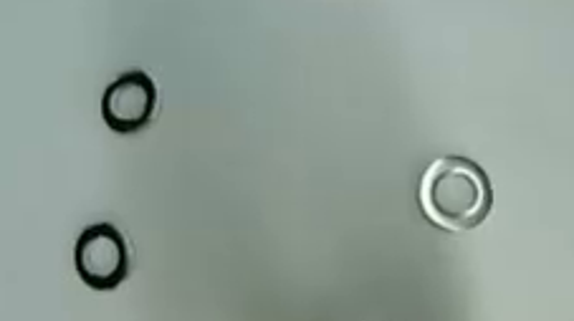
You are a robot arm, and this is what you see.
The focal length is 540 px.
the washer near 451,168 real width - 1.9 cm.
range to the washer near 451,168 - 13.9 cm.
